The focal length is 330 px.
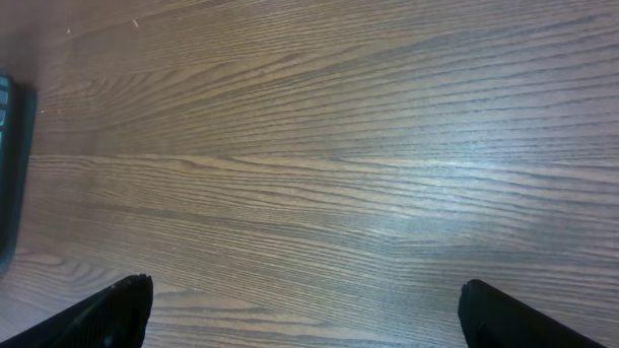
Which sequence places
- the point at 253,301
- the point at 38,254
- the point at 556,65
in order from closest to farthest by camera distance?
1. the point at 556,65
2. the point at 253,301
3. the point at 38,254

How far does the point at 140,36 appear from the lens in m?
0.487

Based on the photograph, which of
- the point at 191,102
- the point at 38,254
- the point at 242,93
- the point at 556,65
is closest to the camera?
the point at 556,65

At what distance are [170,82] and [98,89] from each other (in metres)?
0.156

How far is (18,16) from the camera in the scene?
644mm

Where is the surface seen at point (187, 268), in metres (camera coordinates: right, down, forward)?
(-0.150, 0.116, 0.401)

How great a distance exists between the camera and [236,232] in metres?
0.378

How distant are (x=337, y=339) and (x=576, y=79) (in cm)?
30.6

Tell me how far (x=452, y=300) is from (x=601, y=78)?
0.700ft

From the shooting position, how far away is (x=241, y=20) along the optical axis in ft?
1.351

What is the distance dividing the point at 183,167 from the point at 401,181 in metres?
0.274

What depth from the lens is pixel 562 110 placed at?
26.6 centimetres

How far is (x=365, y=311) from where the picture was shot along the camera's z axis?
310mm

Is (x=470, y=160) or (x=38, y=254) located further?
(x=38, y=254)

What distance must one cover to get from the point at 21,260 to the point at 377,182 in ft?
2.015

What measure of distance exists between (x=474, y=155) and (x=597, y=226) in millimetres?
100

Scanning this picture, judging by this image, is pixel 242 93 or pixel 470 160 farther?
pixel 242 93

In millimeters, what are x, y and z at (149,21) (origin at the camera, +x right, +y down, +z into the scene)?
(-237, -226, 482)

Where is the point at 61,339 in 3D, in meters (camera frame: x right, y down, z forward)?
(-0.048, 0.032, 0.062)

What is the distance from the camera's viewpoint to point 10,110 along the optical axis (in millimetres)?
537

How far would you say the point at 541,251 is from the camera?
0.855ft

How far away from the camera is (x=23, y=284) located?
536 mm
